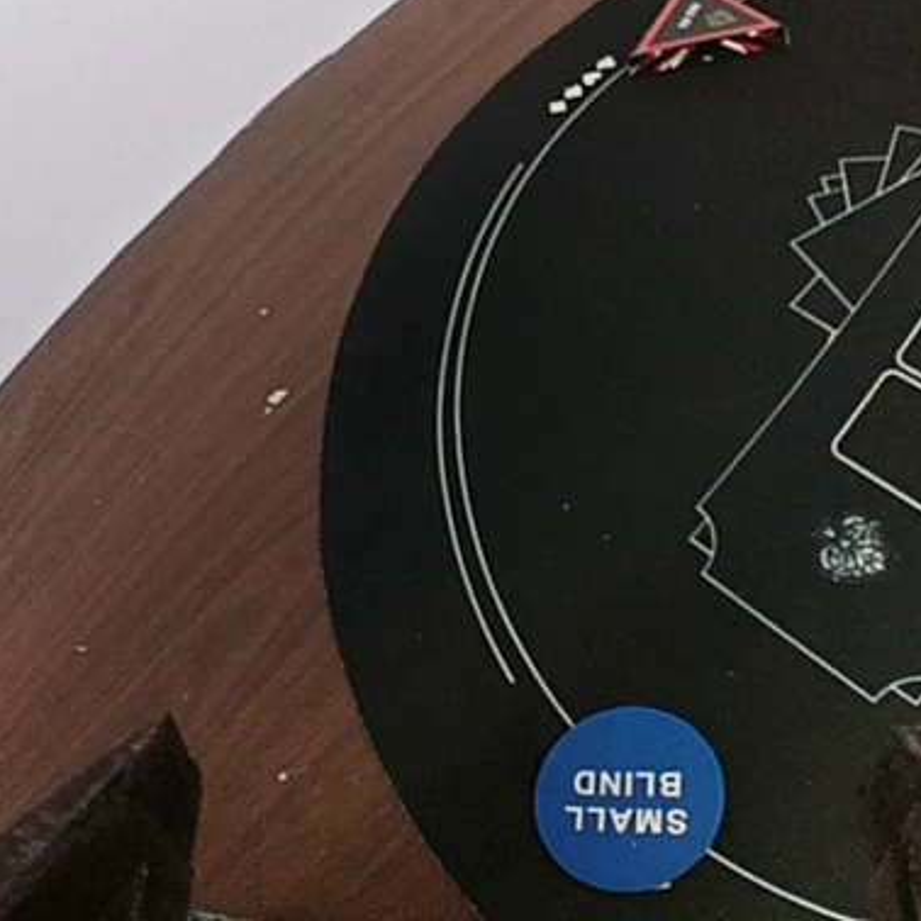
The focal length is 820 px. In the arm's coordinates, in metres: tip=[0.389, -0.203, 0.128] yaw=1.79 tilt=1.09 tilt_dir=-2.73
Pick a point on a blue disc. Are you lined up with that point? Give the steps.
Blue disc: pixel (632, 788)
Going straight down, the gripper lands at: (680, 829)
Offset right in the image ≈ -0.012 m
Offset up in the image ≈ 0.012 m
Image right, in the arm's axes = (cos(yaw), sin(yaw)) = (cos(1.79), sin(1.79)) = (-0.217, 0.976)
Image up, in the arm's axes = (-sin(yaw), cos(yaw)) = (-0.976, -0.217)
Move = offset right · image right + offset up · image up = -0.012 · (-0.217, 0.976) + 0.012 · (-0.976, -0.217) = (-0.009, -0.014) m
New position = tip + move = (0.389, -0.203) + (-0.009, -0.014) = (0.380, -0.217) m
Distance to move = √((-0.009)² + (-0.014)²) = 0.017 m
Lined up (within 0.02 m)? 0.017 < 0.02, so yes
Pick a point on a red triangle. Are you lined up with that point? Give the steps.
Red triangle: pixel (702, 13)
Going straight down, the gripper lands at: (680, 829)
Offset right in the image ≈ 0.046 m
Offset up in the image ≈ 0.305 m
Image right, in the arm's axes = (cos(yaw), sin(yaw)) = (cos(1.79), sin(1.79)) = (-0.217, 0.976)
Image up, in the arm's axes = (-sin(yaw), cos(yaw)) = (-0.976, -0.217)
Move = offset right · image right + offset up · image up = 0.046 · (-0.217, 0.976) + 0.305 · (-0.976, -0.217) = (-0.308, -0.021) m
New position = tip + move = (0.389, -0.203) + (-0.308, -0.021) = (0.081, -0.224) m
Distance to move = √((-0.308)² + (-0.021)²) = 0.309 m
Lined up (within 0.02 m)? 0.309 ≥ 0.02, so no
